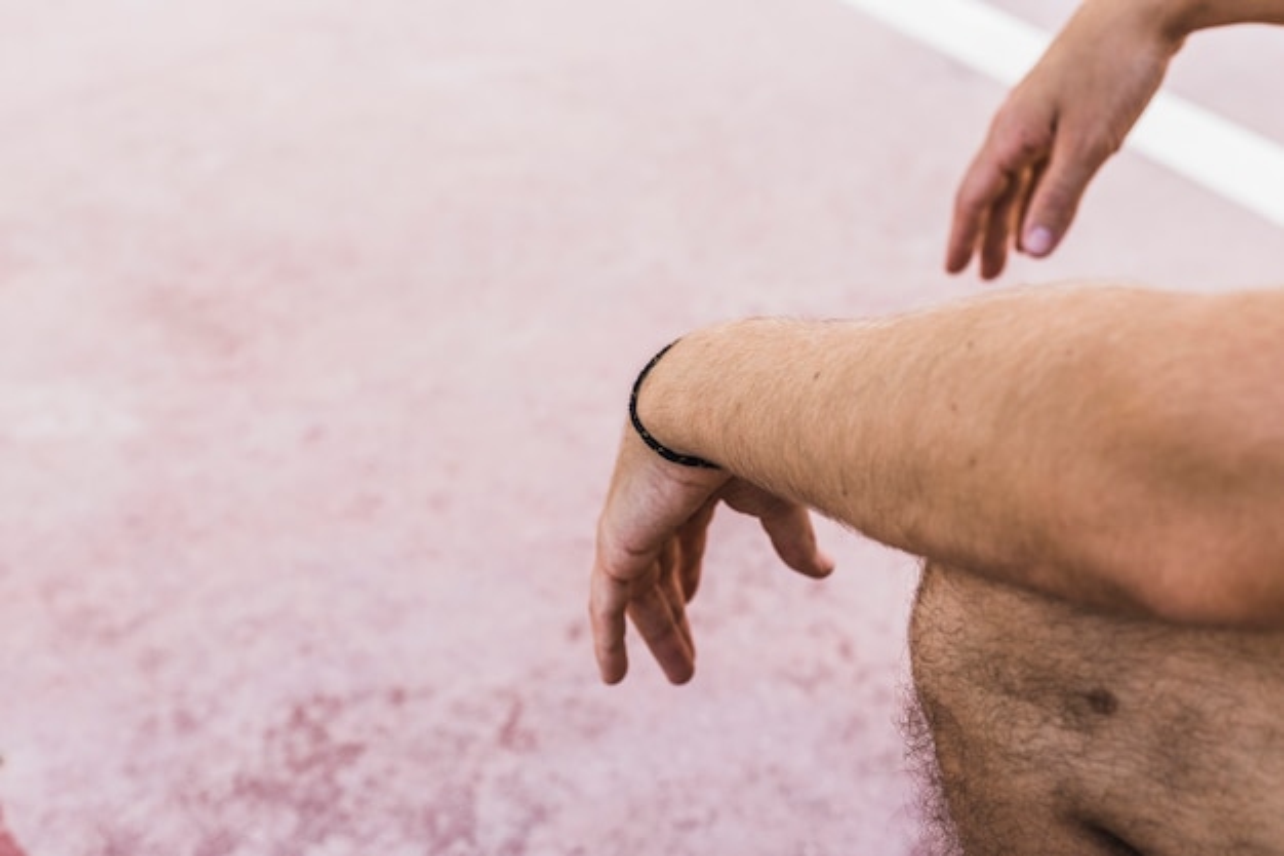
**Need depth of the black bracelet from the camera. No need to be exact. Don't use digits.**
eighty-six centimetres

